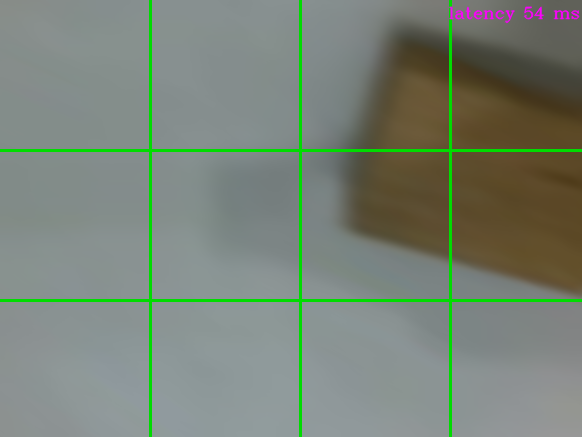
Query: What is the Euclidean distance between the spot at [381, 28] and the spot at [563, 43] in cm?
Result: About 3.3 cm.
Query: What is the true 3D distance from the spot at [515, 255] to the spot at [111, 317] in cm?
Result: About 9.1 cm.
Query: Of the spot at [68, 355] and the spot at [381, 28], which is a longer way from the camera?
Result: The spot at [68, 355].
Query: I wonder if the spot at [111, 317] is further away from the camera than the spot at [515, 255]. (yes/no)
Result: Yes.
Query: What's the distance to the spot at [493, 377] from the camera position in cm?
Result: About 22.9 cm.
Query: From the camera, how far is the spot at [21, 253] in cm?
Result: About 22.6 cm.
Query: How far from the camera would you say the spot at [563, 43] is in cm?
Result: About 20.3 cm.
